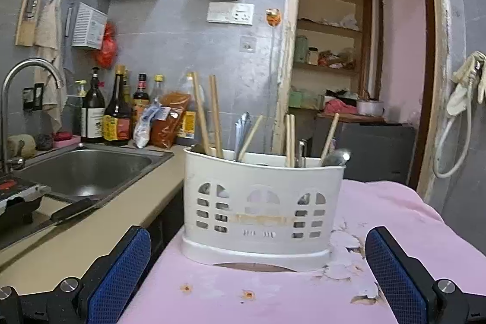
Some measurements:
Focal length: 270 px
Does the doorway fall inside the right half of the frame?
Answer:
Yes.
Does a rightward nudge carry the doorway toward the centre or away from the centre of the image?
Answer:
Away from the centre.
